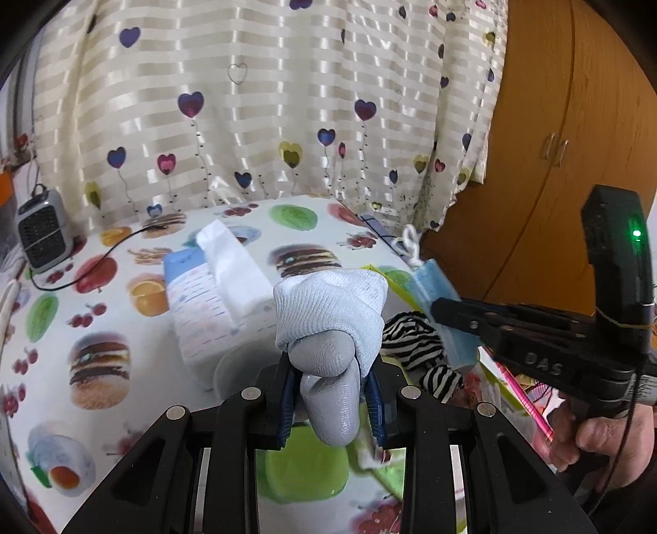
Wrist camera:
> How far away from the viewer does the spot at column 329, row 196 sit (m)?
0.545 m
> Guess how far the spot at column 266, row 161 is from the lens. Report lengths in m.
0.570 m
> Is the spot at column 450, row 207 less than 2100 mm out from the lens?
Yes
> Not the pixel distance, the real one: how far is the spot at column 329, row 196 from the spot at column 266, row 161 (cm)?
19.1 cm
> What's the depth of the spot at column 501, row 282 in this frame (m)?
0.798 m
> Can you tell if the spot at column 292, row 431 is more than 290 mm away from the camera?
No
